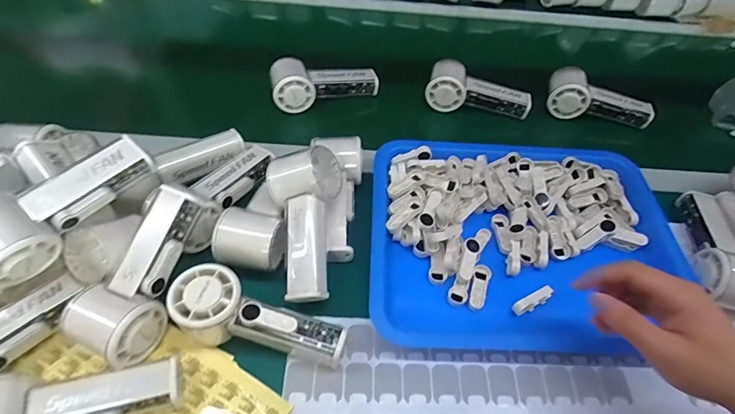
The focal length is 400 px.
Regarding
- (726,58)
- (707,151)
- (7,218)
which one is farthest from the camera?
(726,58)

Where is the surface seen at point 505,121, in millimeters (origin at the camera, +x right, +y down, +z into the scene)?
(217, -133, 623)

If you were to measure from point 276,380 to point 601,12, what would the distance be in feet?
3.104

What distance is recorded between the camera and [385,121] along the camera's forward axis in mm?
637

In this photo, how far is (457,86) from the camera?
22.40 inches

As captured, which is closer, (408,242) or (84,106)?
(408,242)

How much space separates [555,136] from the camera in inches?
25.59

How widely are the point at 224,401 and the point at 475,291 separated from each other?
0.834ft

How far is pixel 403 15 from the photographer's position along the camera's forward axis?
832 mm

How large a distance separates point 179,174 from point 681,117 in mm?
761

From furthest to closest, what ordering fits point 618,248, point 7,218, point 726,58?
point 726,58 > point 618,248 > point 7,218

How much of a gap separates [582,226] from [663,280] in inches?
7.12

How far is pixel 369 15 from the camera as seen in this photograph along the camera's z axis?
850mm

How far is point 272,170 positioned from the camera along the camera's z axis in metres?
0.413

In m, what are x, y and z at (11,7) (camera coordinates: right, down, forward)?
(-1.052, -0.588, 1.251)

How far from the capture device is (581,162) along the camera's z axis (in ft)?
1.643

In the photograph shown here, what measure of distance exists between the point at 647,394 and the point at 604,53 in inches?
32.20

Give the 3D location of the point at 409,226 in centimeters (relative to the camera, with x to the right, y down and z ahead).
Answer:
(4.7, 2.1, 43.5)

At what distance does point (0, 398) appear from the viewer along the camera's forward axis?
0.981ft

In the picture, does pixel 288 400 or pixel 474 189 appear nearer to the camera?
pixel 288 400

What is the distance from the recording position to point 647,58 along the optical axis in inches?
36.10

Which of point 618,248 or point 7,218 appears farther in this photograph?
point 618,248

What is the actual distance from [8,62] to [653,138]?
1761 millimetres
